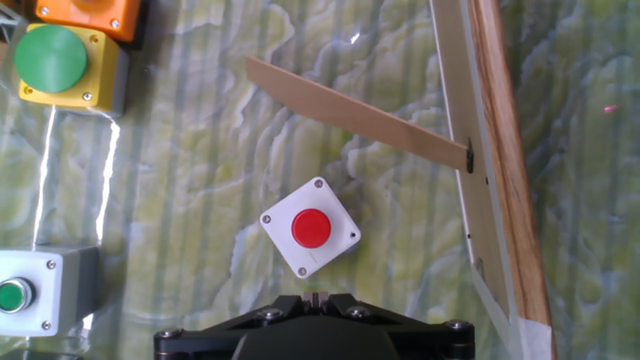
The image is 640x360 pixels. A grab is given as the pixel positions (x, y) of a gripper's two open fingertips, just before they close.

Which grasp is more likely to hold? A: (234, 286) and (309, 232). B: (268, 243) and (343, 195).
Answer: B

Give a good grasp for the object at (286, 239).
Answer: [[271, 251], [348, 199]]

